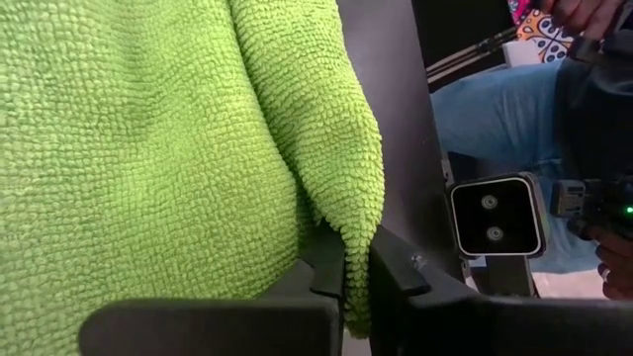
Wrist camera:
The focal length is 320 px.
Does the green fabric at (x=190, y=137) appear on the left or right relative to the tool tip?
left
